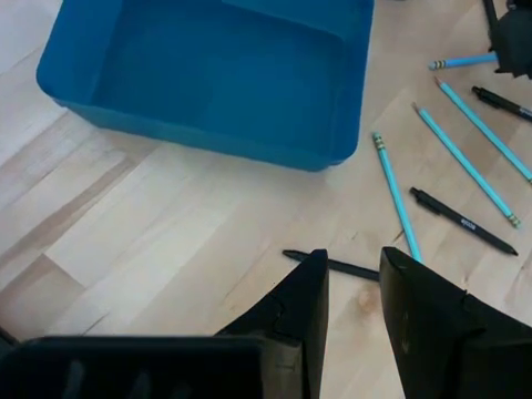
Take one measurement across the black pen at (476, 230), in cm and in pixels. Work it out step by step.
Actual size: about 14.4 cm
Opposite edges: (410, 190), (515, 255)
Size in the image = sqrt((515 - 410)^2 + (255 - 190)^2) = 123 px
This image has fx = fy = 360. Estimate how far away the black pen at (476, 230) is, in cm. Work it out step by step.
Depth = focal length * actual size / size in the image = 360 * 14.4 / 123 = 42.1 cm
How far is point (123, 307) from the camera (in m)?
0.31
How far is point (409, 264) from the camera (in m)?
0.09
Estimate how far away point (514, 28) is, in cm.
30.3
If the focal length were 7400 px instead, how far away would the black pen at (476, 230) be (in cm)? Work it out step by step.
Depth = focal length * actual size / size in the image = 7400 * 14.4 / 123 = 866.3 cm
